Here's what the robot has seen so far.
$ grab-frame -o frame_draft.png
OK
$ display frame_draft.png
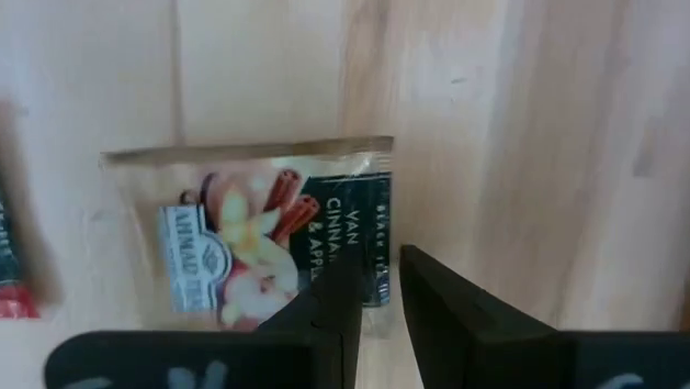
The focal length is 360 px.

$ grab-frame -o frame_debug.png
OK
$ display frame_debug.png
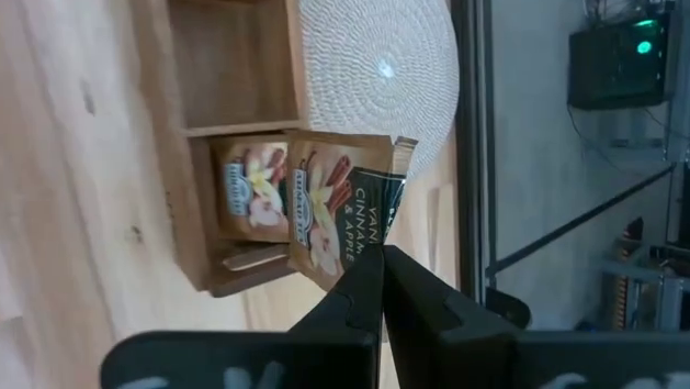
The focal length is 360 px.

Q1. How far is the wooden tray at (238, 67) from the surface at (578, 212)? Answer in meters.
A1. 3.09

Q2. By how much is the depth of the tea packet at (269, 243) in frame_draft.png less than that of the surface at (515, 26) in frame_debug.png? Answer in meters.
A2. 1.79

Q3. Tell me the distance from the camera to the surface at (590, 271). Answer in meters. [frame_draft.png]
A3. 0.11

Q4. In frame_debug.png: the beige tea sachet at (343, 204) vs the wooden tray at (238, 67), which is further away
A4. wooden tray

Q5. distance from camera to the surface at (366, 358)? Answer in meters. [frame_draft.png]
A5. 0.12

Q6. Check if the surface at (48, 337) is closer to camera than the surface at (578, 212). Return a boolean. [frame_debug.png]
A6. True

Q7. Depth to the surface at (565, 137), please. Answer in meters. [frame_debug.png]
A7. 2.41

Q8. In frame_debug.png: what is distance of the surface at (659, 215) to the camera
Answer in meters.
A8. 3.50

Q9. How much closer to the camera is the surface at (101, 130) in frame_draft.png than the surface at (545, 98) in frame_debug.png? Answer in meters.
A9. 2.08

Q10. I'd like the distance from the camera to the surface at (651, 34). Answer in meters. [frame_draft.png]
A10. 0.10

